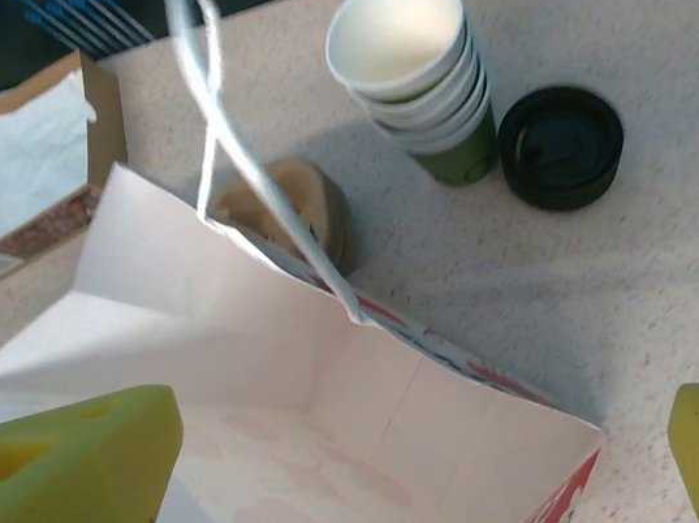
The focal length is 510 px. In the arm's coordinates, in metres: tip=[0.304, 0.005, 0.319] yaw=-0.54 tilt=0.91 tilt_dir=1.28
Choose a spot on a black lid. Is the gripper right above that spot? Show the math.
Black lid: at (560, 135)
Going straight down, the gripper lands at: (555, 433)
Gap right in the image: about 0.031 m
Gap up in the image: about 0.210 m
Image right, in the arm's axes = (cos(yaw), sin(yaw)) = (cos(-0.54), sin(-0.54)) = (0.858, -0.514)
Image up, in the arm's axes = (-sin(yaw), cos(yaw)) = (0.514, 0.858)
Move = gap right * image right + gap up * image up = 0.031 * (0.858, -0.514) + 0.210 * (0.514, 0.858) = (0.135, 0.164) m
New position = tip + move = (0.304, 0.005) + (0.135, 0.164) = (0.439, 0.169) m
Length of the move = sqrt(0.135^2 + 0.164^2) = 0.212 m
Lined up (within 0.02 m)? 0.212 >= 0.02, so no
